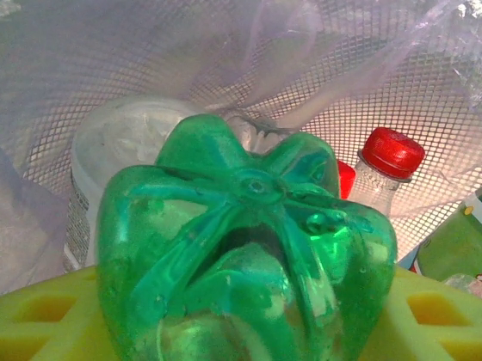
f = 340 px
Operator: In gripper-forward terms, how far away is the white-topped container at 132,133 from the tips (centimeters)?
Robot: 4.5 centimeters
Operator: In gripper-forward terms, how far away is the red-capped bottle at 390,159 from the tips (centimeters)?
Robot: 8.2 centimeters
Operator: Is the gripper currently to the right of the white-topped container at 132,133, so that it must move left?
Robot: Yes
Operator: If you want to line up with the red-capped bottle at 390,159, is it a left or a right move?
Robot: Right
